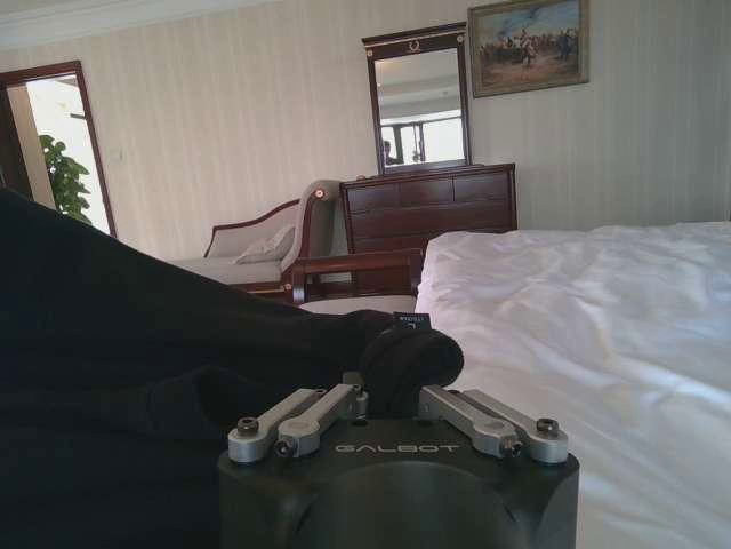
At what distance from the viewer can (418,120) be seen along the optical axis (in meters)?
3.352

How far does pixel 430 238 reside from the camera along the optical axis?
121.07 inches

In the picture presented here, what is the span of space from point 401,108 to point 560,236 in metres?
2.307

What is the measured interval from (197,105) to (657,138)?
3.475 metres

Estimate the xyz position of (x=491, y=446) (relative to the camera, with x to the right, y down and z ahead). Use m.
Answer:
(0.034, 0.044, 0.118)

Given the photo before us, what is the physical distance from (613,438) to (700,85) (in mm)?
3781

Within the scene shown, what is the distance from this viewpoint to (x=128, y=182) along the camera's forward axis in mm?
3761

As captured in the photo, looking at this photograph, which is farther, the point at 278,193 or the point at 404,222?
the point at 278,193

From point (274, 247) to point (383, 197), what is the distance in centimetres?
81.2

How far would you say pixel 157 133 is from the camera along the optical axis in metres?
3.652

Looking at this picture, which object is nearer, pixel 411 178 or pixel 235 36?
pixel 411 178

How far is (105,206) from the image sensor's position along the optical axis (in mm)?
3864

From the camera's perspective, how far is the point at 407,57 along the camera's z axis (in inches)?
128.15

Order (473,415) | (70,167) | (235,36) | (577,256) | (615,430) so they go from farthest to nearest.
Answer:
1. (70,167)
2. (235,36)
3. (577,256)
4. (615,430)
5. (473,415)

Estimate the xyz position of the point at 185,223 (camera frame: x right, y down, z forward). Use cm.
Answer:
(-148.5, -46.4, 378.8)

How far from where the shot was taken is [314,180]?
11.756ft

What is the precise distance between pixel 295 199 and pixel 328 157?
0.423 metres

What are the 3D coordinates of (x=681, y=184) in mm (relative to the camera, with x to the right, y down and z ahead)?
(2315, -677, 3214)

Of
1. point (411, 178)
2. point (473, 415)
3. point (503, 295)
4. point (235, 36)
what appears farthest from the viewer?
point (235, 36)

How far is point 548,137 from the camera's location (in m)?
3.288

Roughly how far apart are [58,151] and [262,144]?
1.942 metres

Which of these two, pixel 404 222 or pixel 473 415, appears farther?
pixel 404 222

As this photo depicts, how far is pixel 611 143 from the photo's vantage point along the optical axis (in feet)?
10.601
